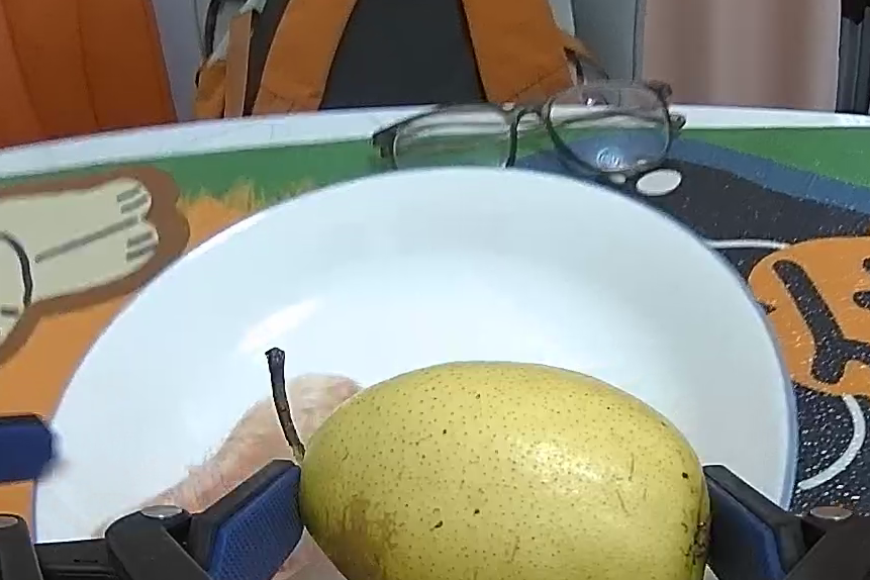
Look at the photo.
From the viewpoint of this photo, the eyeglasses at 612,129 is 33.3cm away.
